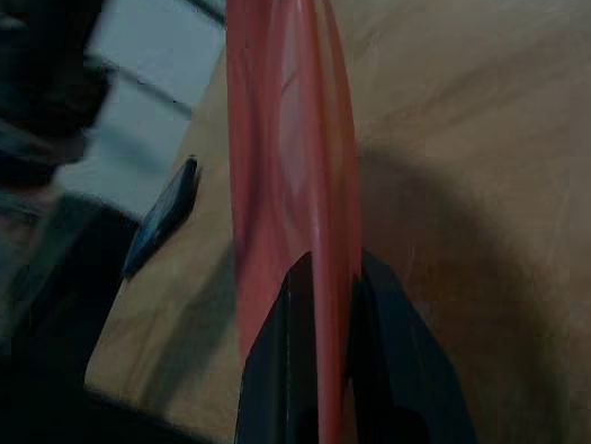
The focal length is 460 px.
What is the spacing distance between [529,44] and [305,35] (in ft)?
0.399

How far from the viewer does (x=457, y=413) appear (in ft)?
0.218

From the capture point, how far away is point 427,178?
0.172 metres

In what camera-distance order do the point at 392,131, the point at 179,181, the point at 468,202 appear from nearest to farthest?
the point at 468,202 → the point at 392,131 → the point at 179,181

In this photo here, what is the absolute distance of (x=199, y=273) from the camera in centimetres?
33.3

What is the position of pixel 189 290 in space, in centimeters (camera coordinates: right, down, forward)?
(-7.7, 5.0, 33.2)

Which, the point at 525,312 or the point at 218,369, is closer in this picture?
the point at 525,312

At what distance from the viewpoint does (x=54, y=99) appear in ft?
0.711

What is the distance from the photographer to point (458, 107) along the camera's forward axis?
173mm

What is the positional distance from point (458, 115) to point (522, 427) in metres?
0.108

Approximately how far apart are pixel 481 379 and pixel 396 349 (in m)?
0.062

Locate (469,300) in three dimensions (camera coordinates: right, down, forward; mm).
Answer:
(50, 22, 133)

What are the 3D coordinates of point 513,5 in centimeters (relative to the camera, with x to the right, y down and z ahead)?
(8.3, -8.2, 17.2)

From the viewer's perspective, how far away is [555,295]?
0.115 m

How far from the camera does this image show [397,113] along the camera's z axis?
0.670ft

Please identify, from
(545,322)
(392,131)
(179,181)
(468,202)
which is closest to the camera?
(545,322)

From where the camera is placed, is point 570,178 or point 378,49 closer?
point 570,178

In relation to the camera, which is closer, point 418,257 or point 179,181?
point 418,257

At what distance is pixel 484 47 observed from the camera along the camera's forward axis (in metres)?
0.175

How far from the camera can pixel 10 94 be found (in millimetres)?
211

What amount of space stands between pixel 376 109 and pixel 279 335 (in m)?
0.169

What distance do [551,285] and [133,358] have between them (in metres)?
0.312

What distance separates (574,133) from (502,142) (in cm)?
2.2
